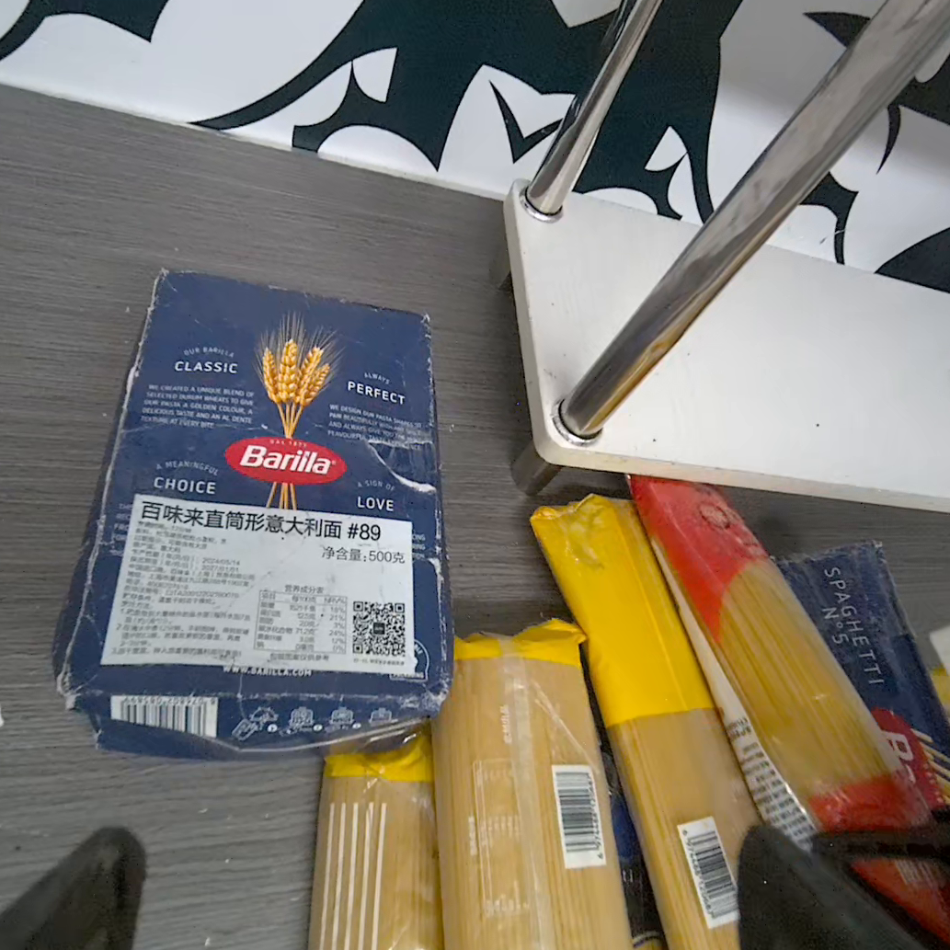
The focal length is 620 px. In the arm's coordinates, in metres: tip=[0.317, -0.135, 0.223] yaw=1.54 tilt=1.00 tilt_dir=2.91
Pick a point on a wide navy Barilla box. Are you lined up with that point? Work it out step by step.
Wide navy Barilla box: at (280, 520)
Where the gripper would land, going straight down: (281, 877)
Gap right in the image: about -0.022 m
Gap up in the image: about 0.123 m
Image right, in the arm's axes = (cos(yaw), sin(yaw)) = (cos(1.54), sin(1.54)) = (0.031, 1.000)
Image up, in the arm's axes = (-sin(yaw), cos(yaw)) = (-1.000, 0.031)
Move = gap right * image right + gap up * image up = -0.022 * (0.031, 1.000) + 0.123 * (-1.000, 0.031) = (-0.124, -0.018) m
New position = tip + move = (0.317, -0.135) + (-0.124, -0.018) = (0.193, -0.153) m
Distance to move = sqrt((-0.124)^2 + (-0.018)^2) = 0.125 m
Lined up (within 0.02 m)? 0.125 >= 0.02, so no
